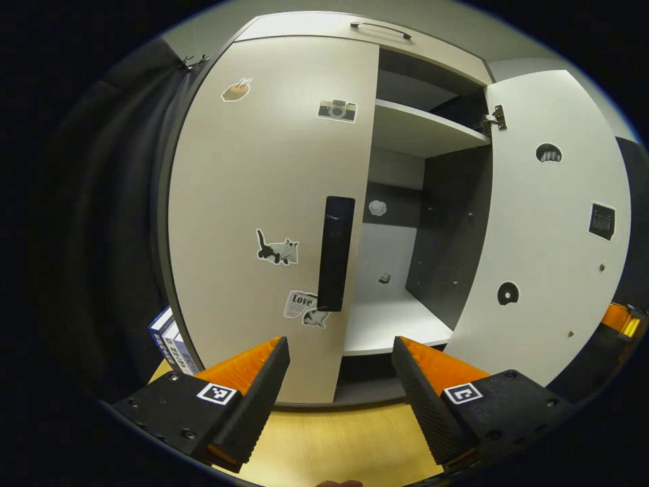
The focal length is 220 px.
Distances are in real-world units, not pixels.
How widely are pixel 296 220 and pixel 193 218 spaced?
124 mm

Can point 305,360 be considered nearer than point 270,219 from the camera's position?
No

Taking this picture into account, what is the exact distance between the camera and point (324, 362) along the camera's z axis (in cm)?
30.2

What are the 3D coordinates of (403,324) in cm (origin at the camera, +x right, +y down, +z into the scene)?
(16.3, 19.2, 40.0)

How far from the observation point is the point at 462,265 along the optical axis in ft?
1.171

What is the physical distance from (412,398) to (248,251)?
0.222 m

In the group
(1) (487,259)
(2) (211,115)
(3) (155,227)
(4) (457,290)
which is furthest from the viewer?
(3) (155,227)

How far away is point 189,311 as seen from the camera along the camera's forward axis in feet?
0.807

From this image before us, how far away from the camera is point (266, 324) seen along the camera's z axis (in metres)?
0.266

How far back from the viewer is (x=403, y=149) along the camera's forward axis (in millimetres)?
439

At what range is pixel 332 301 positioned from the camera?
0.229 meters

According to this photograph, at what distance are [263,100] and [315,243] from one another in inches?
8.22

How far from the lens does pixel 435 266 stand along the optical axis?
0.454 metres

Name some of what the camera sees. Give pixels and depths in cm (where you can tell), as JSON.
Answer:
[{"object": "wooden tabletop", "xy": [341, 439]}, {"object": "shelves", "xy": [412, 132], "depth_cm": 31.8}]

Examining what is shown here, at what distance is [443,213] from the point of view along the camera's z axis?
43.2cm

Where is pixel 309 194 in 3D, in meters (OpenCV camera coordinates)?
(-0.016, -0.061, 0.230)

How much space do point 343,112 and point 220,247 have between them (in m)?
0.229

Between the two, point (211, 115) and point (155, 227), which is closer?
point (211, 115)
